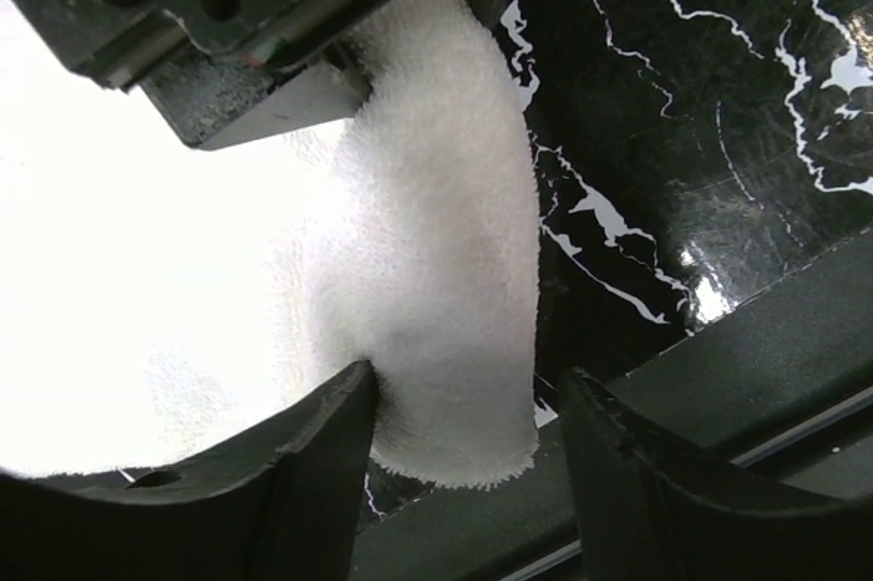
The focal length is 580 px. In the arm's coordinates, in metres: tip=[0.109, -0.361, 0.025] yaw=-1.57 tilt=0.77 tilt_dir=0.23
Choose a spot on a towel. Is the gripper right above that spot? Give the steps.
Towel: pixel (185, 289)
Spot straight below the gripper: (466, 385)
Offset right in the image ≈ -0.086 m
Offset up in the image ≈ 0.021 m
Image right, in the arm's axes = (cos(yaw), sin(yaw)) = (cos(-1.57), sin(-1.57)) = (0.001, -1.000)
Image up, in the arm's axes = (-sin(yaw), cos(yaw)) = (1.000, 0.001)
Move = offset right · image right + offset up · image up = -0.086 · (0.001, -1.000) + 0.021 · (1.000, 0.001) = (0.021, 0.086) m
New position = tip + move = (0.109, -0.361) + (0.021, 0.086) = (0.130, -0.275) m
Distance to move = √(0.021² + 0.086²) = 0.089 m
Lined up (within 0.02 m)? 0.089 ≥ 0.02, so no
